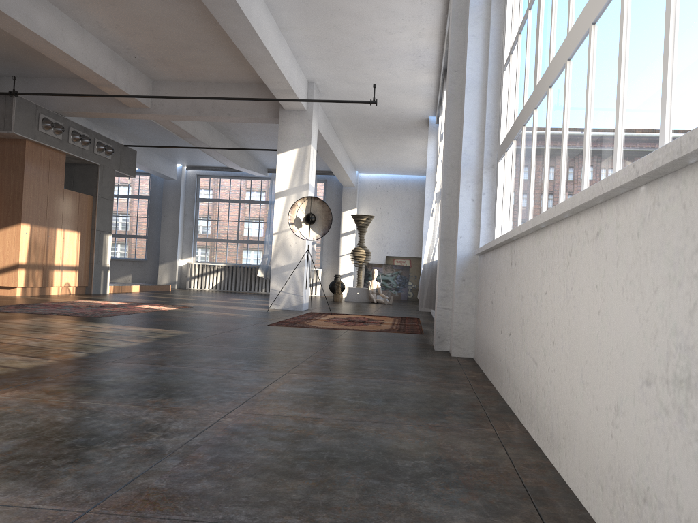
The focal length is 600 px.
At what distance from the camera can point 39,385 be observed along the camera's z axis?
290 cm

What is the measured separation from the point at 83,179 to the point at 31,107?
2478mm

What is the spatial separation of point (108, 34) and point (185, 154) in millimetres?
8882

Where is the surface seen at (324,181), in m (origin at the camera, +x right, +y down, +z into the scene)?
(-1.61, -3.00, 19.41)

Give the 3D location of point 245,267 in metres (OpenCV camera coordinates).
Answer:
(-4.11, -0.21, 19.22)

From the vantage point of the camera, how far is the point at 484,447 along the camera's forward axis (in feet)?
7.19

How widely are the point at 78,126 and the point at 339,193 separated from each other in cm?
892

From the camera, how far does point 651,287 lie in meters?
1.25

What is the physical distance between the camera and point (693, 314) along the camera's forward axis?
1051 millimetres

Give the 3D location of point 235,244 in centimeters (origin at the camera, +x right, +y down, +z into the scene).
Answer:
(-452, -99, 1959)

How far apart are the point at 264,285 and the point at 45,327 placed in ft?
44.9

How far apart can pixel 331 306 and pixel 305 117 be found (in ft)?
13.3

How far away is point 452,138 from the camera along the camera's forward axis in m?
5.29

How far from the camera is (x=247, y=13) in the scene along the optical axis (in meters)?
6.81

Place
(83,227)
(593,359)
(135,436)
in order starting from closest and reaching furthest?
(593,359)
(135,436)
(83,227)

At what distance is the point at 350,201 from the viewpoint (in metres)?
19.0

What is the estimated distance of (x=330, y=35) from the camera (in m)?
8.42

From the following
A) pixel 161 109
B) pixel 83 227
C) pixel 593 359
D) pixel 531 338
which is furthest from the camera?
pixel 83 227

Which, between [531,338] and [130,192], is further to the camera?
[130,192]

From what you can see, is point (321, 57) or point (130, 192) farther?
point (130, 192)

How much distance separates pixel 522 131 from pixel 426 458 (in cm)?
232

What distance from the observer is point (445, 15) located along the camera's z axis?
299 inches

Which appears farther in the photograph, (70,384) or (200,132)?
(200,132)
